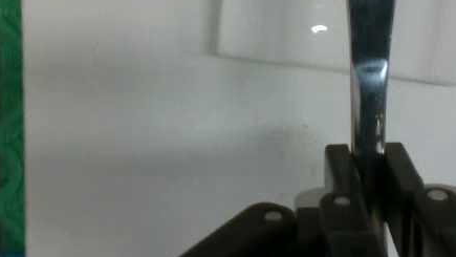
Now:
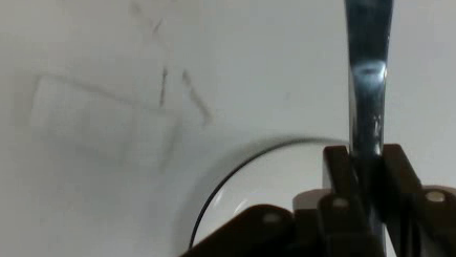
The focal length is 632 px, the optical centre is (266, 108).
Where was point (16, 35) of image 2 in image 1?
out of view
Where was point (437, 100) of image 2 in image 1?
out of view
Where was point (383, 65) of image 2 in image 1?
moved
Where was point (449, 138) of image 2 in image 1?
out of view
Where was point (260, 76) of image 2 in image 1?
out of view
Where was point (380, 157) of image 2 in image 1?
on the gripper
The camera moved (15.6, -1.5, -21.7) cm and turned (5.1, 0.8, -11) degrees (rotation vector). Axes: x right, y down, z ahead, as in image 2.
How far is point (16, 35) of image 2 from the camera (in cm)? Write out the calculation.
Same point in image 1: out of view, so can't triangulate
Estimated depth ≈ 49.5 cm
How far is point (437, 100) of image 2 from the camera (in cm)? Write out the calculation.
Same point in image 1: out of view, so can't triangulate
Estimated depth ≈ 48.0 cm
